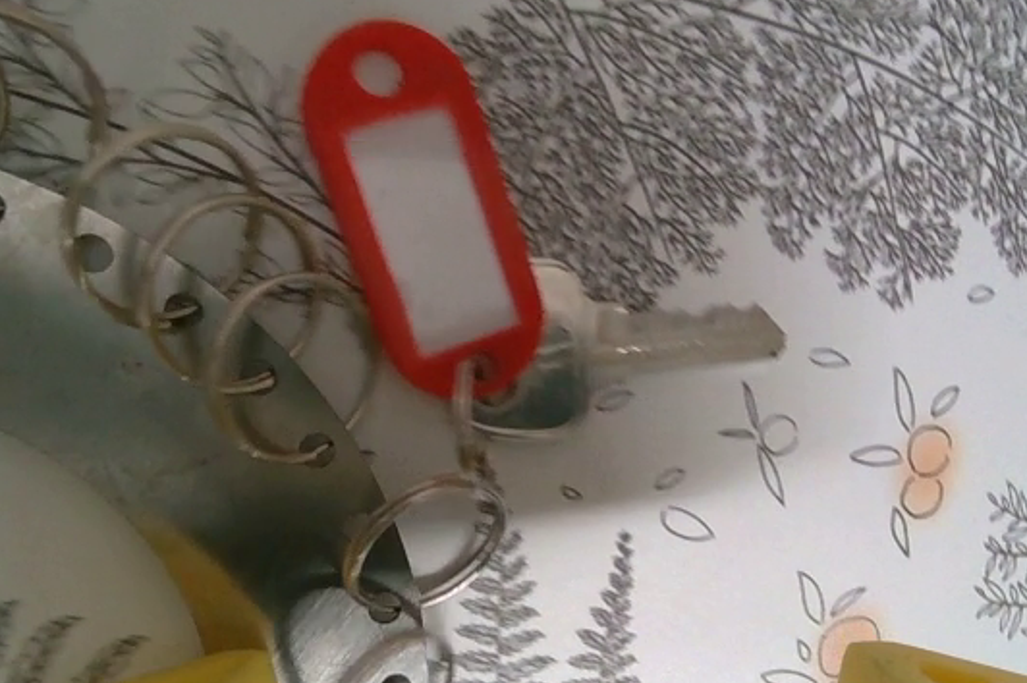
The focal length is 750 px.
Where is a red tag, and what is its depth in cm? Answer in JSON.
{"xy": [414, 182], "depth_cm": 9.9}
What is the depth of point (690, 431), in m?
0.116
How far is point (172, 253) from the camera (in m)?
0.091
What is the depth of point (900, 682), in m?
0.078
